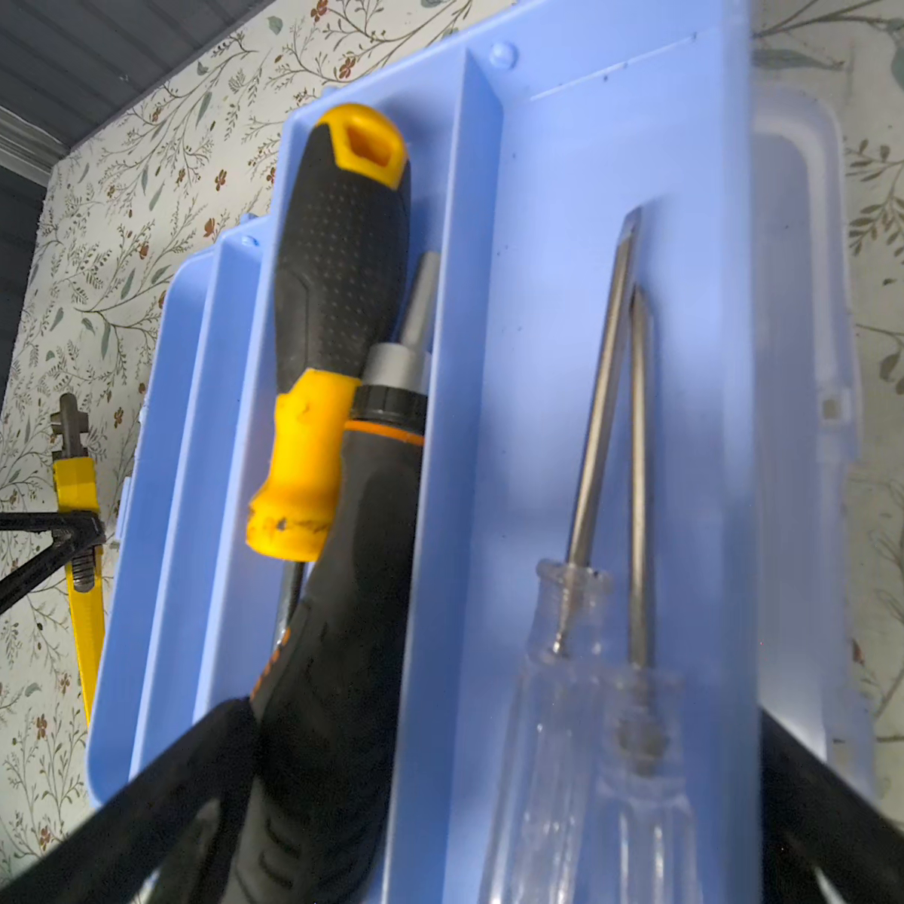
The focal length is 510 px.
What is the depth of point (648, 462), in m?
0.107
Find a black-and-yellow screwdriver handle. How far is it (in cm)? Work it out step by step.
Pixel: (348, 209)
Edge pixels: (301, 560), (363, 106)
Apparent size = sqrt((363 - 301)**2 + (560 - 106)**2) = 458 px
True size ~ 10.7 cm
Depth = focal length * true size / apparent size = 510 * 10.7 / 458 = 11.9 cm
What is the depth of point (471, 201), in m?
0.132
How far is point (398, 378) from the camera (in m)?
0.118
